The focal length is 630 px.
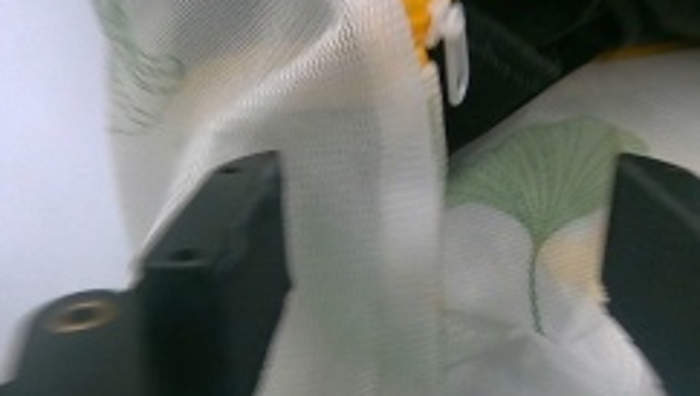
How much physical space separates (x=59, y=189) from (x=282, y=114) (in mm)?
111

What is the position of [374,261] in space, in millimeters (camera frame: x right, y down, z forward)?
(5, 12, 116)

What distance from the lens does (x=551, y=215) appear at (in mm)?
150

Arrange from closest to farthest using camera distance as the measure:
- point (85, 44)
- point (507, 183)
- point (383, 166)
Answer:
point (383, 166)
point (507, 183)
point (85, 44)

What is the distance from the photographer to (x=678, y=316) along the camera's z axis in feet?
0.258

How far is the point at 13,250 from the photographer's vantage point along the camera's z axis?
18.5cm

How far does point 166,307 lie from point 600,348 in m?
0.090

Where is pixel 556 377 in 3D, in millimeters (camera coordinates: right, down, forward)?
(43, 37, 125)

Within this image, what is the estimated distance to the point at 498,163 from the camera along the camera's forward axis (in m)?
0.165

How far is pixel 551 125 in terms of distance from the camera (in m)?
0.170

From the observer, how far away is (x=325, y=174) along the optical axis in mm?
114

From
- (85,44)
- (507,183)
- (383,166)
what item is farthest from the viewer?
(85,44)

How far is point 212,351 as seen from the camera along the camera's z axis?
7.8 cm

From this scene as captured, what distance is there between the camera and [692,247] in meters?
0.076

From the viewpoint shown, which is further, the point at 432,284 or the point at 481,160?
the point at 481,160

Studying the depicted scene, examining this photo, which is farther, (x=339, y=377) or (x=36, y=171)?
(x=36, y=171)

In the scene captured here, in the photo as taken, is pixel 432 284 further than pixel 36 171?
No

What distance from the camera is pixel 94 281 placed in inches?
6.82

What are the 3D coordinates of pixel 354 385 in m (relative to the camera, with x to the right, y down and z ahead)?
(0.001, 0.037, 0.121)

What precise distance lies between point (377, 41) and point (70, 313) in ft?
0.200

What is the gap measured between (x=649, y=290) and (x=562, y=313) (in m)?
0.048
